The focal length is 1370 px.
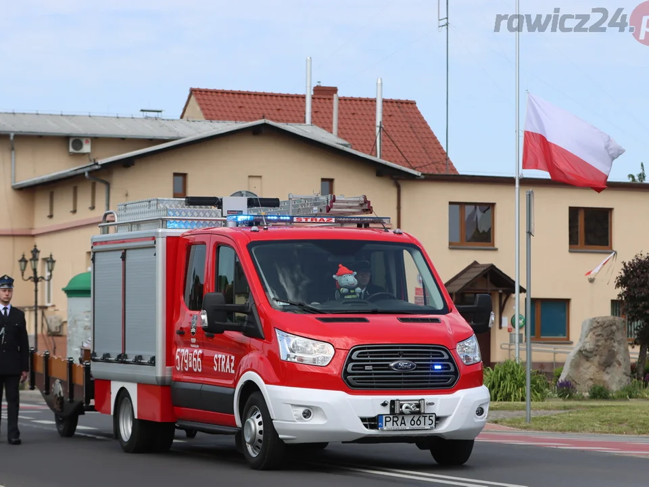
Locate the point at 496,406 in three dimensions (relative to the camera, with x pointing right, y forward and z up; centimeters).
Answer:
(298, 2387, -282)

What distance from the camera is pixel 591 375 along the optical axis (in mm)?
29527

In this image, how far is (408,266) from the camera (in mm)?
13251

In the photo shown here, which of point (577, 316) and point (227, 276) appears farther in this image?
point (577, 316)

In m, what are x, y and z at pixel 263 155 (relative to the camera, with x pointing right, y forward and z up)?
(-1.96, 44.01, 2.80)

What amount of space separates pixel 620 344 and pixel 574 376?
1365 mm

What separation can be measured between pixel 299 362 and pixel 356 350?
1.66ft

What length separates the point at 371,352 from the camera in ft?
38.7

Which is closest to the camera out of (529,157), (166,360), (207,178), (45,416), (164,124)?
(166,360)

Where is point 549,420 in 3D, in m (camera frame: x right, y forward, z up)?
(3.28, 20.10, -2.58)

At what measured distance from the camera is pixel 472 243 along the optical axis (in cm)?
4508

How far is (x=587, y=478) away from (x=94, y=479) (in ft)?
14.0

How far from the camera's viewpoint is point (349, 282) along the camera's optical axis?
12.8 m

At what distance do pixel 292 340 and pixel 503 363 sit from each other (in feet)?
52.8

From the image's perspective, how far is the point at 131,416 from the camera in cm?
1486

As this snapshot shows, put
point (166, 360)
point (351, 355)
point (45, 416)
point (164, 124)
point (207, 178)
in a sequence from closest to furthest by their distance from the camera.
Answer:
point (351, 355) → point (166, 360) → point (45, 416) → point (207, 178) → point (164, 124)

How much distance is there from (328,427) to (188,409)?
97.3 inches

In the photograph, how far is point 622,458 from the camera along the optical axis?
47.0 ft

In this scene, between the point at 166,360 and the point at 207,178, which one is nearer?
the point at 166,360

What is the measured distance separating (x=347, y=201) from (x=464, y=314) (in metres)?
1.96

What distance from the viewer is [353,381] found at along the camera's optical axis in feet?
38.5

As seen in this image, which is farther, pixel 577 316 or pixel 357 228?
pixel 577 316

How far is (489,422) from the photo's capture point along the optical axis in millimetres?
20478
